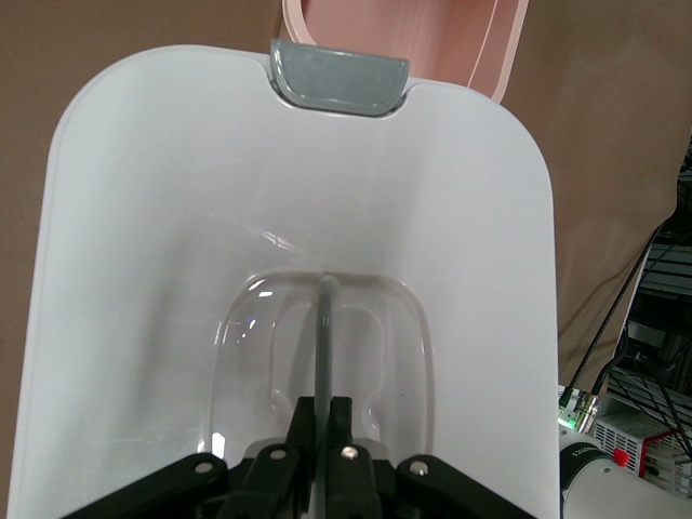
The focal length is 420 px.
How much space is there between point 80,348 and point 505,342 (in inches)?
7.37

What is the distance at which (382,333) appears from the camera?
20.8 centimetres

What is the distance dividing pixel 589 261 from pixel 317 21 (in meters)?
0.601

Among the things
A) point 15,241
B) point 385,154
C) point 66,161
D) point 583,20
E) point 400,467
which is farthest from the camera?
point 583,20

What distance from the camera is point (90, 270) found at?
0.167 metres

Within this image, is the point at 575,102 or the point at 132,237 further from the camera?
the point at 575,102

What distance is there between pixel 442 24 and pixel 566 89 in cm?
31.9

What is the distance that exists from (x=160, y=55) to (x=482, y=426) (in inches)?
8.56

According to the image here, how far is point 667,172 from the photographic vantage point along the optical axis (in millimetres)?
763

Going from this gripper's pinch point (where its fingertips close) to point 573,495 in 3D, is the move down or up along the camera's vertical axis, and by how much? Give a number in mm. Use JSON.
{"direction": "down", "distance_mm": 235}

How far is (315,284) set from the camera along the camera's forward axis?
200 mm

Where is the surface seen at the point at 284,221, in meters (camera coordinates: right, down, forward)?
(-0.030, -0.020, 0.197)

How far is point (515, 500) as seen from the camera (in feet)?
0.642

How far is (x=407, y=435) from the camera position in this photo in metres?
0.203

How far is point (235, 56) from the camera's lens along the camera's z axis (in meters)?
0.174

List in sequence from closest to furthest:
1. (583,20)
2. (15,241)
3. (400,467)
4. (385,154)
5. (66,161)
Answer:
1. (400,467)
2. (66,161)
3. (385,154)
4. (15,241)
5. (583,20)

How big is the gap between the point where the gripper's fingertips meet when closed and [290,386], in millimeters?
35

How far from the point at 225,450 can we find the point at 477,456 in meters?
0.119

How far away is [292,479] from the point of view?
10.7cm

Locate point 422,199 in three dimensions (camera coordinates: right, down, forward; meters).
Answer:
(0.035, -0.031, 0.204)

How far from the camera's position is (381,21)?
40.0 centimetres

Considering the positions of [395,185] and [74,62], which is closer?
[395,185]

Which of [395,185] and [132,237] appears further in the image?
[395,185]

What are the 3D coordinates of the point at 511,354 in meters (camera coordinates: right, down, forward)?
(0.079, 0.044, 0.203)

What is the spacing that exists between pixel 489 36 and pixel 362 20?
0.399 feet

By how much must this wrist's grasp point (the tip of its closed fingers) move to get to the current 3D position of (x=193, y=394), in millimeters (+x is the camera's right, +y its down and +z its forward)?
(-61, -3, 25)

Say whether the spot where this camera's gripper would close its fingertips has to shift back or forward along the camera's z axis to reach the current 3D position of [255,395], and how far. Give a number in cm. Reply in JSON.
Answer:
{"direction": "forward", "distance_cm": 3.0}
